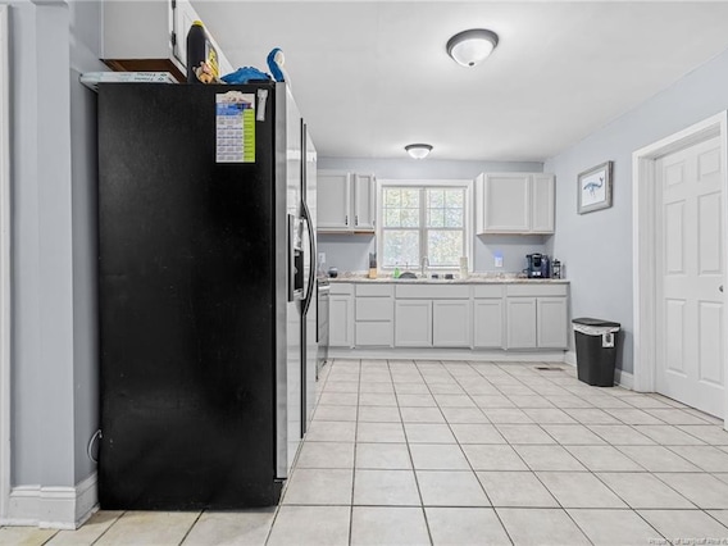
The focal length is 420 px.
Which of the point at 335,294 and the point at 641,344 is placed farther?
the point at 335,294

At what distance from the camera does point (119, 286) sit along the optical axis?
1.76m

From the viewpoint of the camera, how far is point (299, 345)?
2074 mm

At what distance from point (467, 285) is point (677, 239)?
6.99ft

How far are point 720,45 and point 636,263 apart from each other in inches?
66.9

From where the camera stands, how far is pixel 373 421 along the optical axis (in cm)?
287

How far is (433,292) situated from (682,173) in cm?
262

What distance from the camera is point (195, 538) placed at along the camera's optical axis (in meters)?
1.60

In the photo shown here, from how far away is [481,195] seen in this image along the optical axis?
210 inches

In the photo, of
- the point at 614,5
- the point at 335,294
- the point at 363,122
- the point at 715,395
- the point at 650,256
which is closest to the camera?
the point at 614,5

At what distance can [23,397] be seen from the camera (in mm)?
1727

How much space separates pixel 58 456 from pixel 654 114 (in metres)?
4.54

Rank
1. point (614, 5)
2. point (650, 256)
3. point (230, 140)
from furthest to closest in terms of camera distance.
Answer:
point (650, 256), point (614, 5), point (230, 140)

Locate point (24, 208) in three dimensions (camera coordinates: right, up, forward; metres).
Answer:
(-1.36, 0.26, 1.72)

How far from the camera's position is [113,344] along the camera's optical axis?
1766 millimetres

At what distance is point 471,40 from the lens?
2.60 metres

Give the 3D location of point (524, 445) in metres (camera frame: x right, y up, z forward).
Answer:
(0.95, -1.02, 2.45)

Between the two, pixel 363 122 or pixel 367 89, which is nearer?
pixel 367 89

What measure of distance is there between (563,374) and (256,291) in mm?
3699

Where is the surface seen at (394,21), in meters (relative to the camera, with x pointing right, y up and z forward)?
(0.18, 1.52, 2.52)

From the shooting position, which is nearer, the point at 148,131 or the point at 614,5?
the point at 148,131

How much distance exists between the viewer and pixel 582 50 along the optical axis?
2.79 m

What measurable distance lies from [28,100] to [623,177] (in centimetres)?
434
